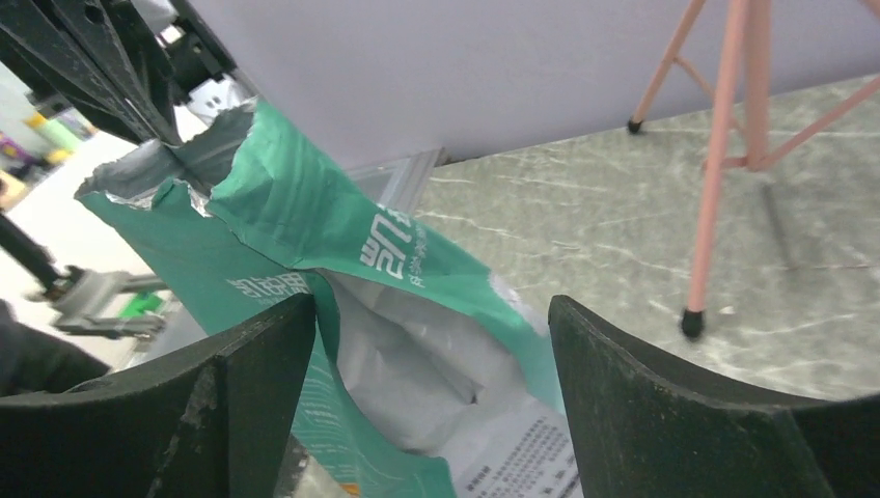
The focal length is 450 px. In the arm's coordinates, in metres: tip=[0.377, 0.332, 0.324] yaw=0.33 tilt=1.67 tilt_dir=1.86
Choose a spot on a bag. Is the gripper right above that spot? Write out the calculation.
Bag: pixel (447, 374)
Spot straight below the gripper: (469, 356)
Offset right in the image ≈ -0.012 m
Offset up in the image ≈ -0.001 m
Image right, in the arm's axes = (cos(yaw), sin(yaw)) = (cos(0.33), sin(0.33)) = (0.946, 0.324)
Image up, in the arm's axes = (-sin(yaw), cos(yaw)) = (-0.324, 0.946)
Move = offset right × image right + offset up × image up = -0.012 × (0.946, 0.324) + (-0.001) × (-0.324, 0.946) = (-0.011, -0.005) m
New position = tip + move = (0.377, 0.332) + (-0.011, -0.005) = (0.366, 0.327) m
Distance to move = √((-0.011)² + (-0.005)²) = 0.012 m
Lined up (within 0.02 m)? 0.012 < 0.02, so yes
